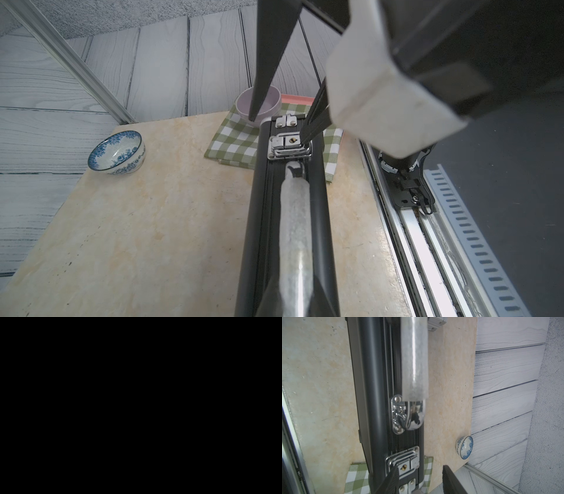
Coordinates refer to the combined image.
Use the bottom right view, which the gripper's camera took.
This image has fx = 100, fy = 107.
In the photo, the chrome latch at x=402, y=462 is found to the left of the gripper.
